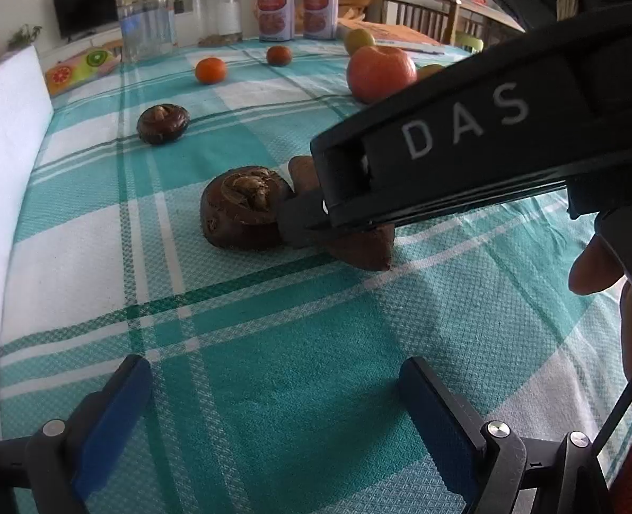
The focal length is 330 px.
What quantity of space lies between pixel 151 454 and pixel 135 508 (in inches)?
0.82

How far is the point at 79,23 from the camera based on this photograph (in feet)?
5.14

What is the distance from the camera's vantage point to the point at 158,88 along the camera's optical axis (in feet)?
0.96

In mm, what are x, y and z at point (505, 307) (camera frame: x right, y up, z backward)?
(91, -22, -135)

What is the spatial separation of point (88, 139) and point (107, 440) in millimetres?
256

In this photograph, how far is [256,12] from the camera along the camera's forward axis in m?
0.45

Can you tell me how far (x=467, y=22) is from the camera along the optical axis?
6.822ft

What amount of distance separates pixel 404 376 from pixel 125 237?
143mm

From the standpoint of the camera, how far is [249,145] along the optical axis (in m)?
0.21

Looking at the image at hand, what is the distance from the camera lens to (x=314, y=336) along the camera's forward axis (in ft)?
0.39

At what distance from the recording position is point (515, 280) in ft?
0.48

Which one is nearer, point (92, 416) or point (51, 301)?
point (92, 416)

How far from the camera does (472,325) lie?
127mm

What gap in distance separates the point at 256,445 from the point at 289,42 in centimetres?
56.2

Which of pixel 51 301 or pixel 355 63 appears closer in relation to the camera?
pixel 51 301

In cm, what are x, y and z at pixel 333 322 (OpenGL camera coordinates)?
(0.7, -2.5, -12.5)

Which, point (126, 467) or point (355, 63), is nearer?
point (126, 467)

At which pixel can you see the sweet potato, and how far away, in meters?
[368,250], 0.120 meters
